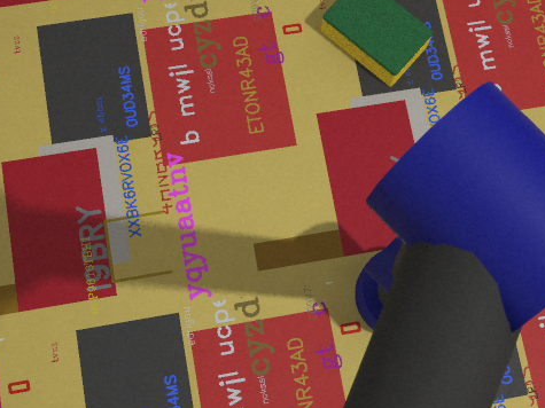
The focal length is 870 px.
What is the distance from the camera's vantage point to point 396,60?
873 mm

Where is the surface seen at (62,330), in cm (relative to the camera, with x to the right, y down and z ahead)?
(-20.0, 12.1, 83.3)

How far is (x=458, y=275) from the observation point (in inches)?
11.78

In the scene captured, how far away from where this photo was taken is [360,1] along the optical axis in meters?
0.89

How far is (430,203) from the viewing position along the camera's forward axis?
0.990ft

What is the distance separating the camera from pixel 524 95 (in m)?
0.90

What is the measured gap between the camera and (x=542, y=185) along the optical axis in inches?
11.59

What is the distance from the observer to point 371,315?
80.8cm

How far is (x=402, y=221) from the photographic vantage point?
0.31m

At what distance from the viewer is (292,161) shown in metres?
0.88
